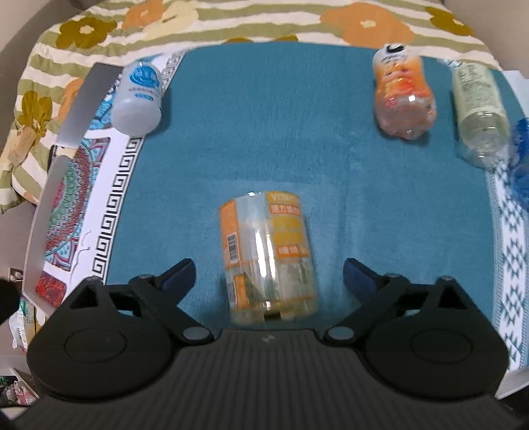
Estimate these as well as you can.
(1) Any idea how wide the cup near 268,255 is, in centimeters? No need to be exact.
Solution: I'd estimate 6 centimeters.
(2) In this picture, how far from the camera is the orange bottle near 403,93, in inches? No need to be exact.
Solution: 7 inches, roughly.
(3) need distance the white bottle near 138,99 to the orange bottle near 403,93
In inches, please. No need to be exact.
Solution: They're about 10 inches apart.
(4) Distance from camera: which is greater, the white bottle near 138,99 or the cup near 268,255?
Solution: The white bottle, it's more distant.
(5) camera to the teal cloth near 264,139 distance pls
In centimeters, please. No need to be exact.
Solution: 24 centimeters.
